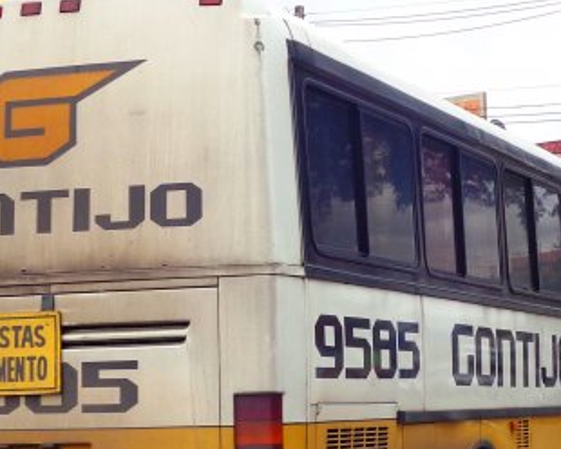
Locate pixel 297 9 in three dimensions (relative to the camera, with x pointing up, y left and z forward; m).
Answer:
(1.16, -0.09, 8.56)

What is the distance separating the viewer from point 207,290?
713 centimetres

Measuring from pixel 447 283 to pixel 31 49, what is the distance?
293cm

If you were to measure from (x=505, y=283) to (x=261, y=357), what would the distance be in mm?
3661

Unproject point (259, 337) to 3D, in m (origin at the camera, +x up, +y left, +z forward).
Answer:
(-0.51, 0.09, 7.01)

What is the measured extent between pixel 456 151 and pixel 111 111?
294 centimetres

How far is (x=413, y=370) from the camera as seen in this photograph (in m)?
8.52

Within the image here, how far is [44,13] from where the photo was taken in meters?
7.69

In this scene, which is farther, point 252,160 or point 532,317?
point 532,317

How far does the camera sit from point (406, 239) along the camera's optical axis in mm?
8661

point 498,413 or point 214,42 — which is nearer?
point 214,42

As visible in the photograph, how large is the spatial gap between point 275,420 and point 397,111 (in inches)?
95.0

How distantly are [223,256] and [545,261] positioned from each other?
15.1 ft

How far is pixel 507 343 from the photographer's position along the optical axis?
10.2 m

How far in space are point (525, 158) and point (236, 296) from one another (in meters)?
4.47

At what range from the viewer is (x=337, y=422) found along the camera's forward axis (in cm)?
751

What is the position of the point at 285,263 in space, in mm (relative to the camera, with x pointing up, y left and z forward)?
(-178, -21, 7165)

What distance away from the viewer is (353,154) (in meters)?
8.12

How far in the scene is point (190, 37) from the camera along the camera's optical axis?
742 centimetres

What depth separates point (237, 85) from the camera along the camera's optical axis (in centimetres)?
727

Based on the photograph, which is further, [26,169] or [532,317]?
[532,317]
